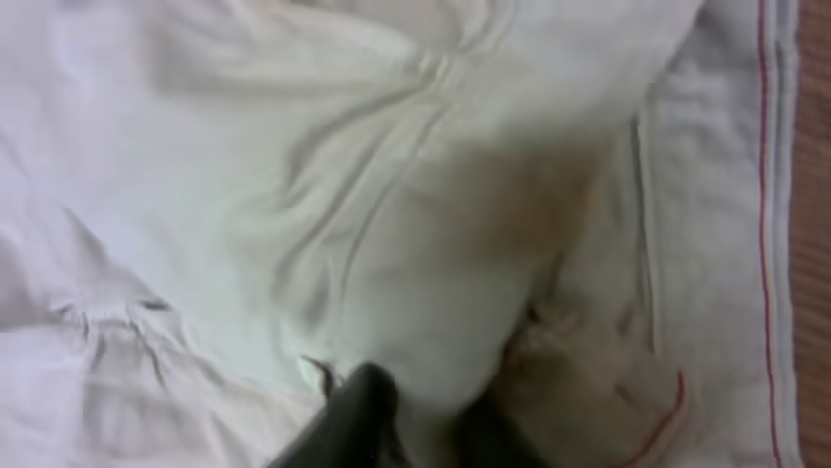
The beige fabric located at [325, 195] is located 9.4cm from the end effector's fingertips.
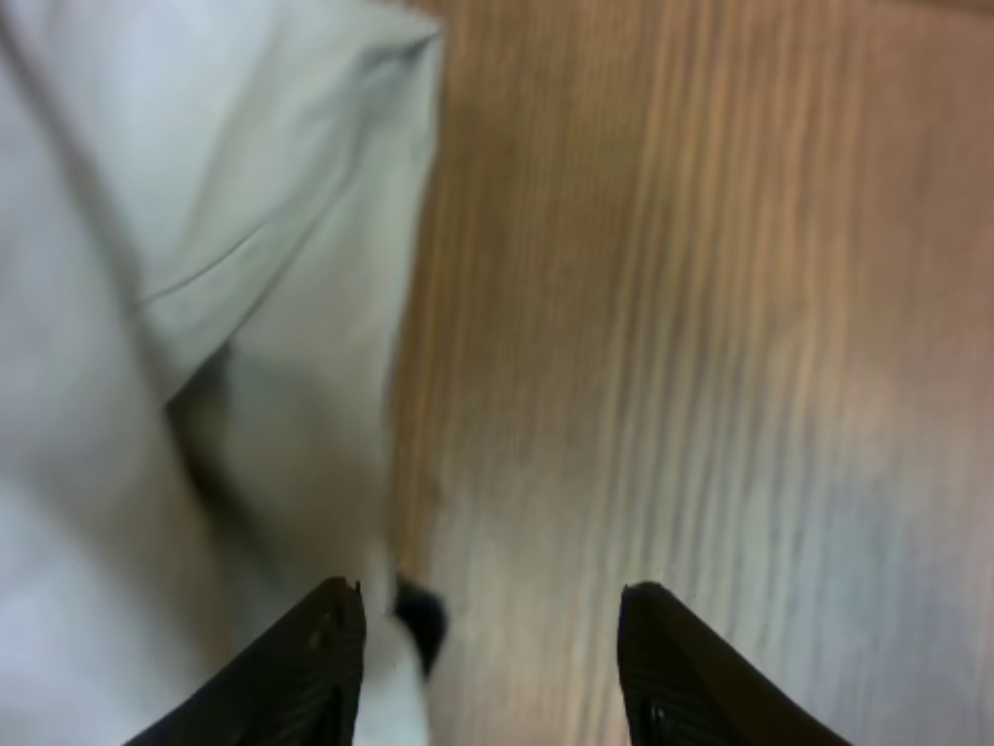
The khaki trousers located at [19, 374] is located 17.6cm from the end effector's fingertips.
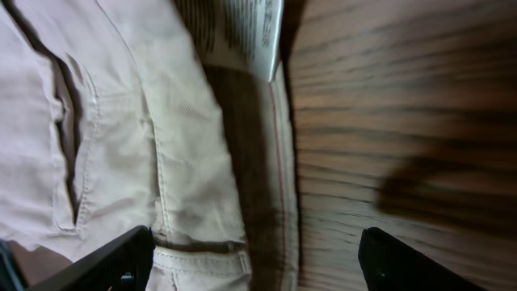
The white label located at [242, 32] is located 7.9cm from the end effector's fingertips.
